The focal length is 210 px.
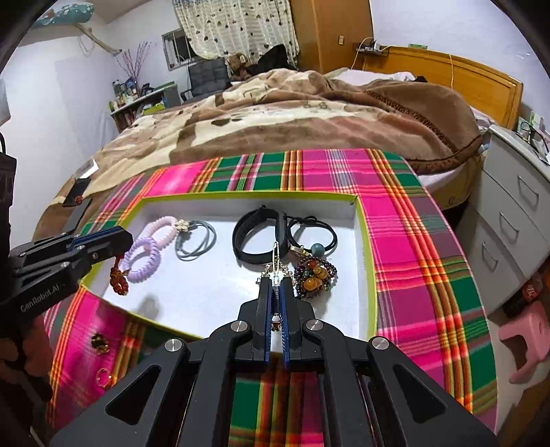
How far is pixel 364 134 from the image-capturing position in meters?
0.494

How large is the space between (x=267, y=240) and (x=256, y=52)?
2605mm

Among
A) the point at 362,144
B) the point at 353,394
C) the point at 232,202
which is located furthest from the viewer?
the point at 362,144

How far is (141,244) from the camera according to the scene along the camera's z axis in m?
0.217

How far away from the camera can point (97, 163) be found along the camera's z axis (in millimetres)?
644

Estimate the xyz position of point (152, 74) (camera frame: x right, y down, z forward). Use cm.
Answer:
(-145.8, -187.4, 170.4)

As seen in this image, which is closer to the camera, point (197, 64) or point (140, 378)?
point (140, 378)

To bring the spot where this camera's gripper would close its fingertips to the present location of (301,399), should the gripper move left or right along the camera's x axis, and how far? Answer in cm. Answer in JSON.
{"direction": "right", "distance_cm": 1.8}

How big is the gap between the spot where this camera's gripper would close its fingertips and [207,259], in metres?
0.102

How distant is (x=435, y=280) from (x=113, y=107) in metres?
2.793

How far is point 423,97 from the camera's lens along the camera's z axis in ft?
1.643

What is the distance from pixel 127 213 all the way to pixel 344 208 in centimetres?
33.3

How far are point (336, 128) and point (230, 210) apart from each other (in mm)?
476

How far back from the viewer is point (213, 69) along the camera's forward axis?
1778 millimetres

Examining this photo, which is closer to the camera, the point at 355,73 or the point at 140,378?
the point at 140,378

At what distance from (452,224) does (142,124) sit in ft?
5.712

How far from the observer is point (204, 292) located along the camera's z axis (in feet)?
0.586

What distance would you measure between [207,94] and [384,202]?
2.265 metres

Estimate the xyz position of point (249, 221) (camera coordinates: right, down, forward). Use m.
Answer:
(-0.025, -0.009, 0.215)

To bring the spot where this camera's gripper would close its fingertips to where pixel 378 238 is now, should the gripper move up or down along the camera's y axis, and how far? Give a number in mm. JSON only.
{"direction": "up", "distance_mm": 28}

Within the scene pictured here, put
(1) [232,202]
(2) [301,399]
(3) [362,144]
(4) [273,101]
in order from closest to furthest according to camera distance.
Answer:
(2) [301,399] < (1) [232,202] < (3) [362,144] < (4) [273,101]

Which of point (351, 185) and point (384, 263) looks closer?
point (384, 263)

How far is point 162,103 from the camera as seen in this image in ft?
5.767

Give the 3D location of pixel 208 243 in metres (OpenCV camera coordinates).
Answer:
(-0.069, 0.013, 0.218)

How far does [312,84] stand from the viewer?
0.972 m

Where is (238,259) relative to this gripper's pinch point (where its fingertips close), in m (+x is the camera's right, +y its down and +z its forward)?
(-0.035, -0.009, 0.071)

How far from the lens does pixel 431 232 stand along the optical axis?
18.9 cm
